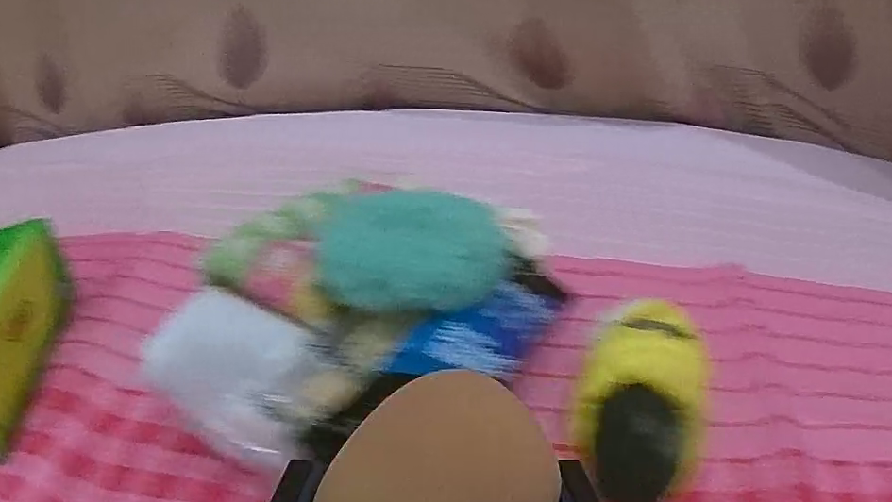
Q: From the camera's view, which of the two is not the leftmost: the yellow-and-black plush toy or the tan egg-shaped squishy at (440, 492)? Format: JSON
A: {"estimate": "the yellow-and-black plush toy"}
Q: If a laser pointer's dot moved from the tan egg-shaped squishy to the yellow-and-black plush toy on a screen displaying this picture, would it travel right or left? Format: JSON
A: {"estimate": "right"}
Q: Assuming they are the same real size, which would fill less of this camera's frame, the tan egg-shaped squishy or the teal fluffy puff? Format: JSON
A: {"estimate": "the teal fluffy puff"}
Q: Does the yellow-and-black plush toy miss out on being the more distant of it and the tan egg-shaped squishy from the lens? Format: JSON
A: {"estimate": "no"}
